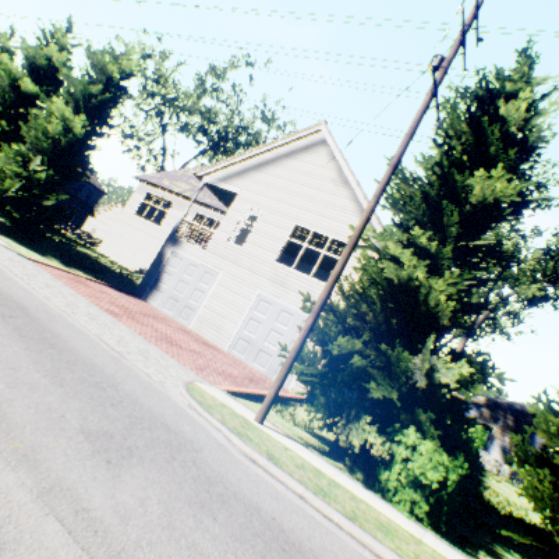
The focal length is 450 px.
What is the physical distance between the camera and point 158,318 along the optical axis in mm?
18370

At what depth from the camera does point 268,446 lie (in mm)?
8105

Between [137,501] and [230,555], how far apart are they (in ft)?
2.97

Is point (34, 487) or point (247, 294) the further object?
point (247, 294)

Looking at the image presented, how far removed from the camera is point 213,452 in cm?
642

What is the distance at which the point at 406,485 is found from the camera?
9.88m

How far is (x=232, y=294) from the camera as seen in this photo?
64.5 feet

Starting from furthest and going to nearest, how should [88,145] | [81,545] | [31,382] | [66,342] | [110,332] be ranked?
[88,145], [110,332], [66,342], [31,382], [81,545]

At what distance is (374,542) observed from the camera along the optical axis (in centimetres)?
618

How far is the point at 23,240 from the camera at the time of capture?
2016cm

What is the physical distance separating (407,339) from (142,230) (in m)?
22.9

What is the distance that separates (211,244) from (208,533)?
1770 centimetres

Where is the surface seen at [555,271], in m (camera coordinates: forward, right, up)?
(29.27, 17.69, 0.64)

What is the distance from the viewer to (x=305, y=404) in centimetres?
1712

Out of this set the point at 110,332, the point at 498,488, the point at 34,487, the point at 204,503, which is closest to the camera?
the point at 34,487

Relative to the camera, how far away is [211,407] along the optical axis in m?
8.59

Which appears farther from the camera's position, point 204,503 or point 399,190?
point 399,190

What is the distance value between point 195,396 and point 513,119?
11353 mm

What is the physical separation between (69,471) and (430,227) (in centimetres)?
971

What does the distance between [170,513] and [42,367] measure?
2.86m

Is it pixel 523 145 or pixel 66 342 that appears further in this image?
pixel 523 145

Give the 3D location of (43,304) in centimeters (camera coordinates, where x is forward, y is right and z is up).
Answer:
(963, -516, -52)

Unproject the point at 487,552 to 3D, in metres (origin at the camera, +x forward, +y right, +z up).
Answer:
(10.47, 4.60, -6.04)
